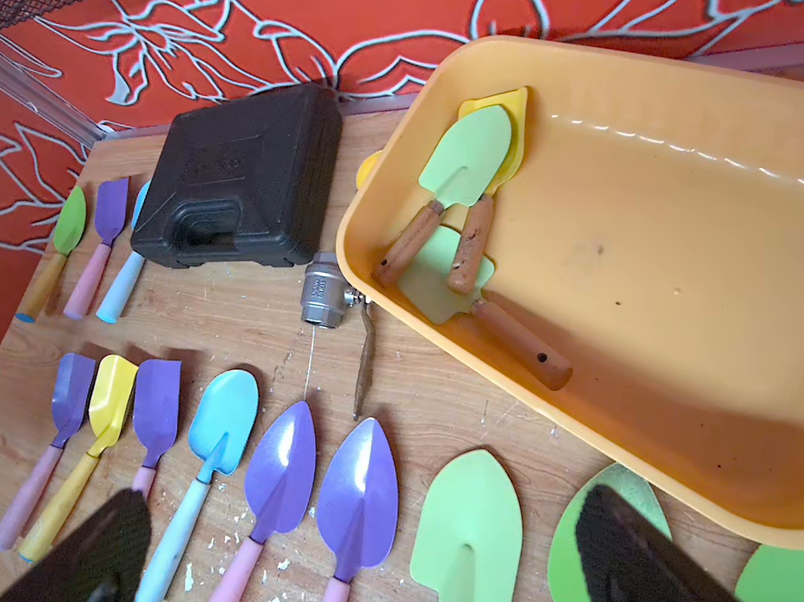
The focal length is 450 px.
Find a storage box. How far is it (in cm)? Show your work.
Location: (780, 294)
Opposite edges: (575, 435), (782, 79)
Apparent span = √((782 − 575)² + (435 − 79)²) = 412 px
True span ≈ 25.2 cm
Depth = focal length × true span ÷ apparent span = 450 × 25.2 ÷ 412 = 27.5 cm
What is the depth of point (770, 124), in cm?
30.7
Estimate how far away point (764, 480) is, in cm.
27.1
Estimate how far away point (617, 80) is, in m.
0.358
